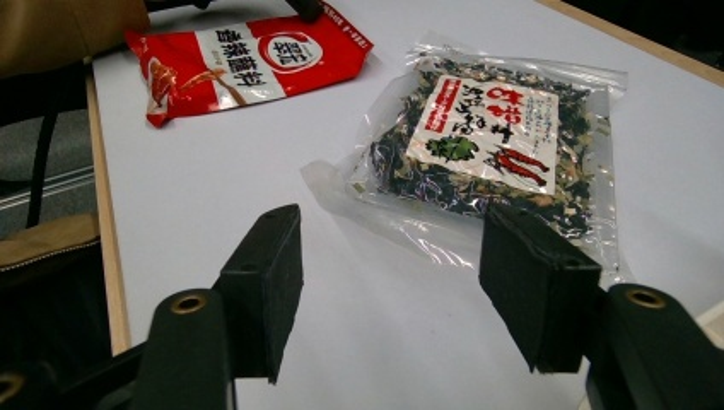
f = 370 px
The offset in depth of the point at <75, 173> relative to the point at <608, 57> is 81.8 cm.
From the camera's viewpoint, the closer of the point at <265, 74> and the point at <137, 340> is the point at <137, 340>.
Given the point at <393, 366> and the point at <175, 103>, the farther one from the lens is the point at <175, 103>.
From the lens, the point at <489, 351> is about 18.6 cm away.
